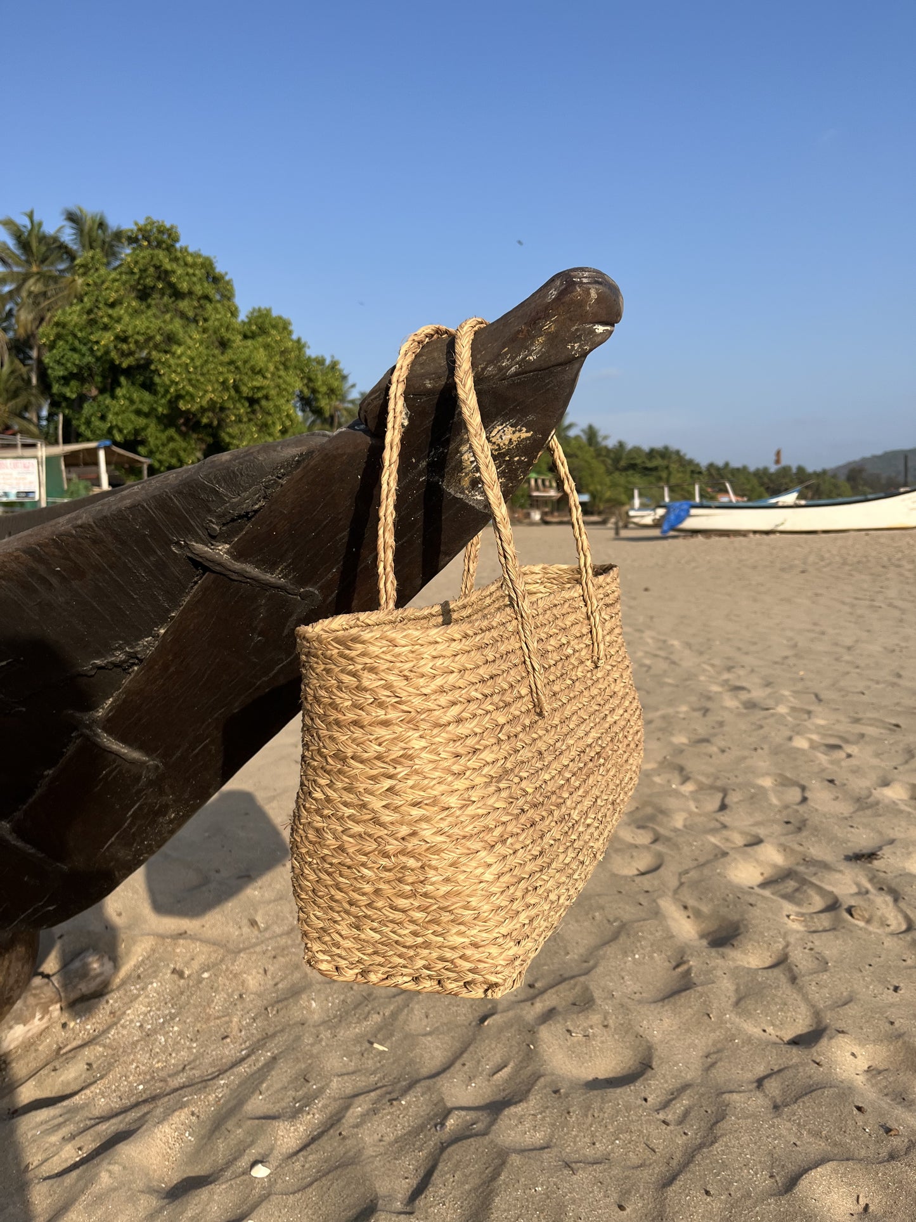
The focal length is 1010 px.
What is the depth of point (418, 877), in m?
0.762
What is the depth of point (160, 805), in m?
0.850
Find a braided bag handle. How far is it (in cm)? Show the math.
Position in the image: (491, 498)
Endpoints: (407, 340), (546, 706)
Size in the image = √((546 - 407)² + (706 - 340)²) = 392 px
True size ≈ 30.0 cm
Distance = focal length · true size / size in the image = 1010 · 30.0 / 392 = 77.3 cm
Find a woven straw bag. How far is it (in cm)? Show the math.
Position in the image: (462, 754)
Endpoints: (418, 988), (482, 319)
Size in the image = √((482 - 418)² + (988 - 319)²) = 672 px
True size ≈ 51.1 cm
Distance = focal length · true size / size in the image = 1010 · 51.1 / 672 = 76.8 cm
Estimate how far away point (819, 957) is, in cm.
96.1
